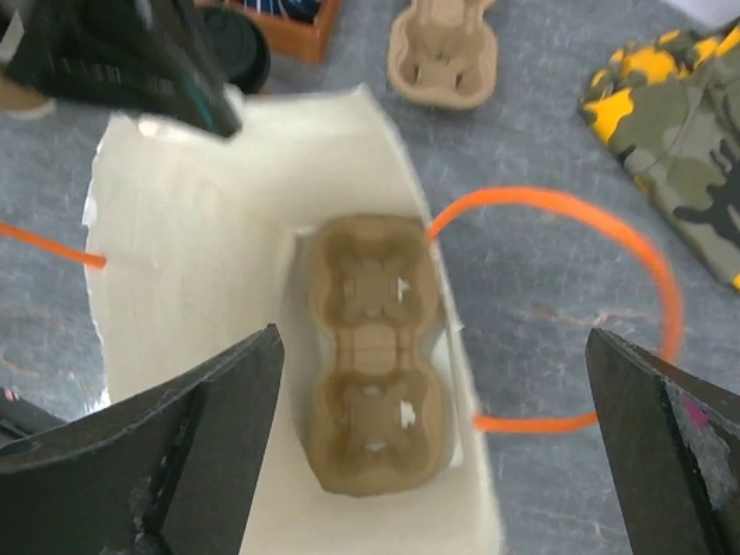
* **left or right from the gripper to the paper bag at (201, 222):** left
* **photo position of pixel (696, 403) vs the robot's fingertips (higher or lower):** lower
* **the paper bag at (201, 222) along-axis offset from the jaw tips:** 13.4 cm
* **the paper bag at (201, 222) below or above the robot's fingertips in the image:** above
